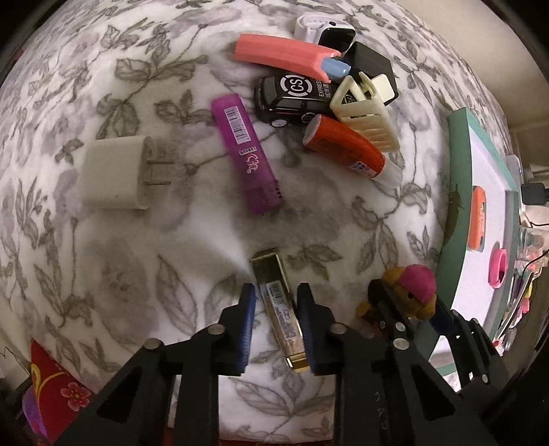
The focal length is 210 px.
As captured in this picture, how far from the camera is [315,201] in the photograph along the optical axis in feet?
0.42

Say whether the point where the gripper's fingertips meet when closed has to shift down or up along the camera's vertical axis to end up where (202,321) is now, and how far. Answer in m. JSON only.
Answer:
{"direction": "down", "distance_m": 0.020}

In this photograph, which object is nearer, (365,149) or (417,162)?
(365,149)

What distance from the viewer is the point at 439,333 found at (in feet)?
0.36

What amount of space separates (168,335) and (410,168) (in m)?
0.22

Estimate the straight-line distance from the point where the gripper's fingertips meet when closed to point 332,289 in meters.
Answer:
0.04

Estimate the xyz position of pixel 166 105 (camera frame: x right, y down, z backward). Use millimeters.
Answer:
(-73, -88, -110)

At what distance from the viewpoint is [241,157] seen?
0.11 metres

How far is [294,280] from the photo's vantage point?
0.13 meters

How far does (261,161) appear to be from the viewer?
0.11 metres

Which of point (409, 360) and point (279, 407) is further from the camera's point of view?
point (279, 407)

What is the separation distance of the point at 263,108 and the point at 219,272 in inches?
3.97

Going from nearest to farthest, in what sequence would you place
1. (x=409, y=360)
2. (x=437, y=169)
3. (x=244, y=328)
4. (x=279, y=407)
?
(x=409, y=360)
(x=244, y=328)
(x=279, y=407)
(x=437, y=169)

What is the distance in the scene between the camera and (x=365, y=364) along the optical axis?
57mm

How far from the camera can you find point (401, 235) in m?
0.14

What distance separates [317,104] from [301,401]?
0.21 meters

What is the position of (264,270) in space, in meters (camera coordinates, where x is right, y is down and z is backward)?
(-0.005, 0.018, -0.109)

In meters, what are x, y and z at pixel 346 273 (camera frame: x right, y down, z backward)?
(0.049, 0.025, -0.135)

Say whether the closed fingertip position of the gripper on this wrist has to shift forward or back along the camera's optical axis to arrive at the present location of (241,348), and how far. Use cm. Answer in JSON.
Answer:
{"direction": "back", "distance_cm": 5.9}

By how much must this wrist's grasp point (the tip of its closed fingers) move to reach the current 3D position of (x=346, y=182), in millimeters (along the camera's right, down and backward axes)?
(49, -70, -2)

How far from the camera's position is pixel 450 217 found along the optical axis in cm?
14.8

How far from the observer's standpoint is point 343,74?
101 millimetres

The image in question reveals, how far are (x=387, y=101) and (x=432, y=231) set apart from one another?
116mm

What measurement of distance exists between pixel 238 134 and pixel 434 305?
170mm

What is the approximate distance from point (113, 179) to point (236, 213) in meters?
0.07

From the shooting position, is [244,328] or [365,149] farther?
[365,149]

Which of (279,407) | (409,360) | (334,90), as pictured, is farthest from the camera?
(279,407)
